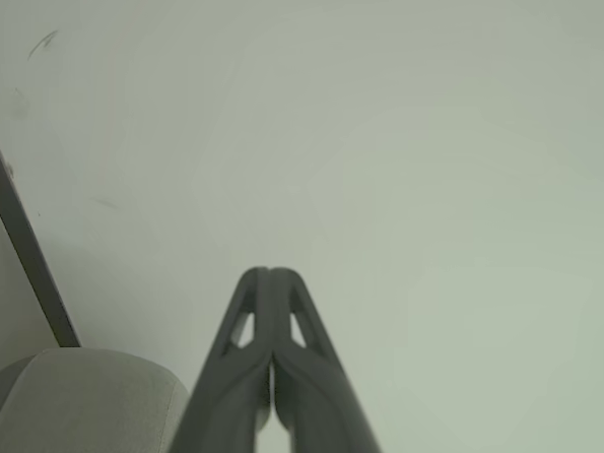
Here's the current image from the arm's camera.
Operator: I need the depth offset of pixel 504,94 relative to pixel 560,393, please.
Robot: -14.5 centimetres
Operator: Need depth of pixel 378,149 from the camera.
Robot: 48.5 centimetres
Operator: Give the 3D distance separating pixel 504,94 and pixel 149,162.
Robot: 34.8 centimetres
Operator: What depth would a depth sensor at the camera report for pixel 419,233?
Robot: 51.8 centimetres
